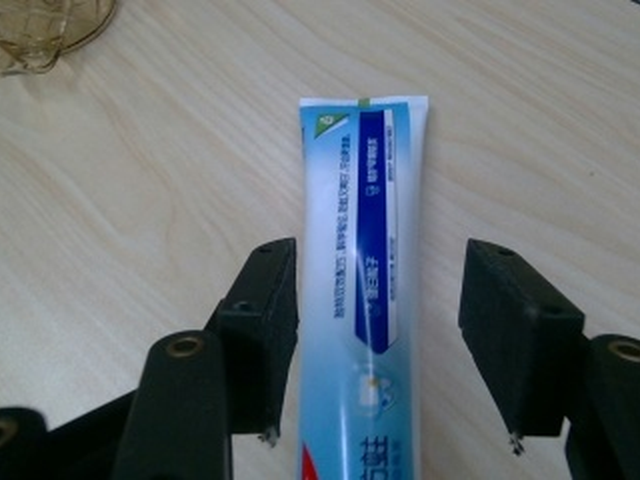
Operator: Determine the distance from the toothpaste tube at (365, 271) to the point at (425, 309).
A. 0.135 m
B. 0.072 m
C. 0.252 m
D. 0.039 m
Robot: D. 0.039 m
Operator: At what distance from the camera does the toothpaste tube at (365, 271) appear?
A. 0.147 m
B. 0.261 m
Robot: A. 0.147 m
Operator: Estimate how far from the lens the point at (373, 351) is.
A. 0.135 m
B. 0.027 m
C. 0.046 m
D. 0.079 m
Robot: A. 0.135 m
Operator: Out of the point at (91, 33) and the point at (519, 213), which one is the farther away?
A. the point at (91, 33)
B. the point at (519, 213)
Robot: A. the point at (91, 33)
Operator: Is it the case that the point at (497, 209) is closer to the camera than the point at (175, 67)?
A. Yes
B. No
Robot: A. Yes
Operator: Is the point at (425, 309) farther from the camera than the point at (223, 69)?
A. No
B. Yes
Robot: A. No
